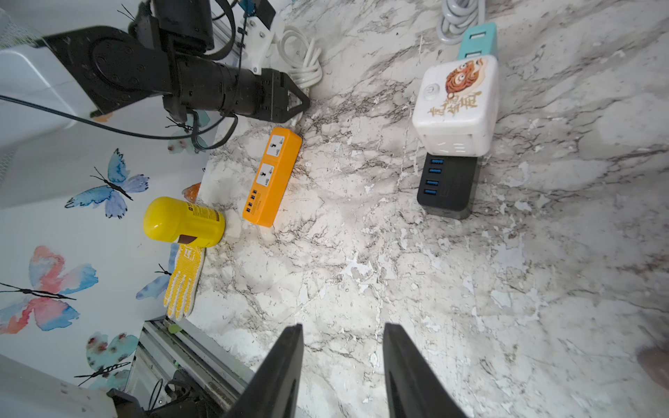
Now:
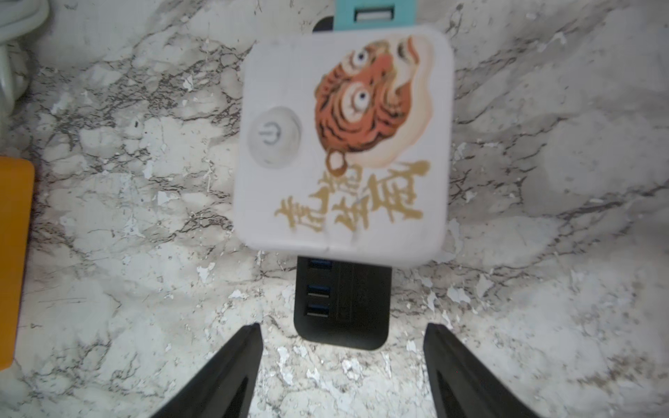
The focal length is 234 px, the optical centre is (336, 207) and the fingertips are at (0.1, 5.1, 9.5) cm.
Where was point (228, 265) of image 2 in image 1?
[381, 185]
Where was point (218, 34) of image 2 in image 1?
[395, 77]
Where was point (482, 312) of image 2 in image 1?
[539, 217]
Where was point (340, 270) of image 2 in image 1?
[446, 171]
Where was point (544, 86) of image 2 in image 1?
[603, 82]
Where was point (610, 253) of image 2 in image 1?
[653, 183]
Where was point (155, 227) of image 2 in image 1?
[347, 167]
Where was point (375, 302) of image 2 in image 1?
[463, 186]
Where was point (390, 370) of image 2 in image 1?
[468, 247]
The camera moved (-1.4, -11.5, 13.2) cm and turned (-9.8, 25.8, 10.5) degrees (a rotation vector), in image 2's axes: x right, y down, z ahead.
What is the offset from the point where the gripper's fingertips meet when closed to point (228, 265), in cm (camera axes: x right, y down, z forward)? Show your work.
Match in image 1: (381, 185)
Lens distortion: small
With the camera's turn undone = (381, 185) rotated by (9.8, -25.8, -10.5) degrees = (265, 144)
Disparity in y = 144 − 265 = -121 px
Pixels from centre = 144 − 207 = -63 px
Depth = (focal length × move down − pixels from centre × move ahead) ÷ disparity = (234 × (-11.5) − (-63) × 13.2) ÷ (-121) = (-2691 − (-831.6)) ÷ (-121) = -1859.4 ÷ (-121) = 15.4 cm
Right of the camera ≈ -7.1 cm
Down from the camera ≈ 3.5 cm
From the fingertips = (right, down, depth) − fingertips = (-7.1, 3.5, 15.4) − (0.1, 5.1, 9.5) = (-7.2, -1.6, 5.9) cm
If I closed now, would that point be between the fingertips? no
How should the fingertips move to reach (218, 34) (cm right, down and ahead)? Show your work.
Match in image 1: (395, 77)
Lens distortion: small, but non-square pixels can throw off triangulation
Depth ≈ 16.9 cm
Right of the camera ≈ -8.5 cm
Down from the camera ≈ -11.7 cm
From the fingertips = (right, down, depth) − fingertips = (-8.5, -11.7, 16.9) − (0.1, 5.1, 9.5) = (-8.6, -16.8, 7.4) cm
If I closed now, would that point be between the fingertips? no
